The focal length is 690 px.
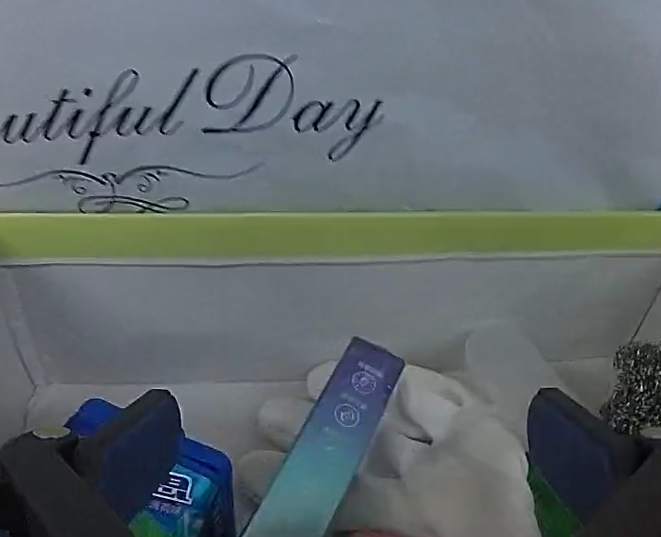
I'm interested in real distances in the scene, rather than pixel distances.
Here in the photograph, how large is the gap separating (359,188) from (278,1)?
2.81 inches

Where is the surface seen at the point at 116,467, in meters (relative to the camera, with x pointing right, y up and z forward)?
(-0.037, -0.035, 0.113)

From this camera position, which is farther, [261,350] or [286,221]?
[261,350]

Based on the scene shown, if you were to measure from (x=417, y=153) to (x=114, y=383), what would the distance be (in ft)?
0.500

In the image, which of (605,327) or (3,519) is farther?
(605,327)

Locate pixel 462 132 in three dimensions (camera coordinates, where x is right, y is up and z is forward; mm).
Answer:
(44, 45, 222)

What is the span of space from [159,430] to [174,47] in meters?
0.113

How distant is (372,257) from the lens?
0.799 ft

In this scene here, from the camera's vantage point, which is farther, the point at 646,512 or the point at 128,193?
the point at 128,193

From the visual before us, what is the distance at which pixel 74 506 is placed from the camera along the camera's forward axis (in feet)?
0.266

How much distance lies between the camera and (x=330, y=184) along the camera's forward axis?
22.7 centimetres

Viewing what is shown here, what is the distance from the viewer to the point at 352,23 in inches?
7.58

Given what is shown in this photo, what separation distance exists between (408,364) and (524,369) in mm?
48

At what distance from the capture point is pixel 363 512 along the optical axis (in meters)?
0.231

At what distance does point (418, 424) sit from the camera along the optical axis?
25.9 centimetres

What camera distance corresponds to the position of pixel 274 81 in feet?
0.659

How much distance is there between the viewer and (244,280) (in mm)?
242
